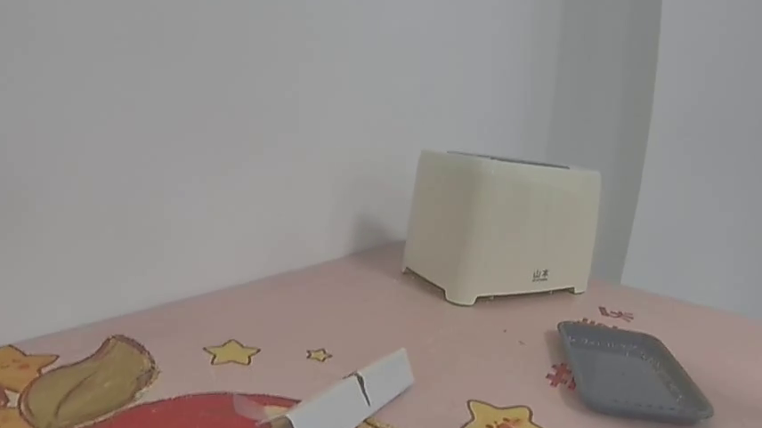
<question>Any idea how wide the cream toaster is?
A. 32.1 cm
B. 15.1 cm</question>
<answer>B</answer>
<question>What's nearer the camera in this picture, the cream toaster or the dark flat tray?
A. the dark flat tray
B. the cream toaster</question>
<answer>A</answer>
